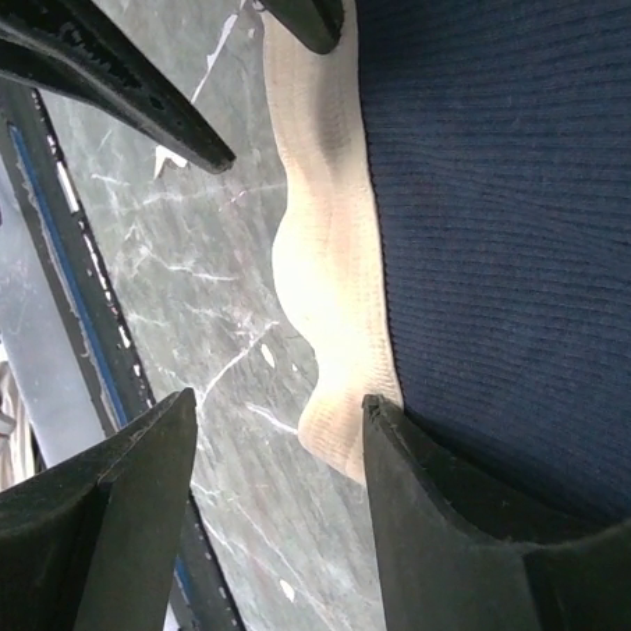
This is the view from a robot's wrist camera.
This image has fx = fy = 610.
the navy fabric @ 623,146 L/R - right
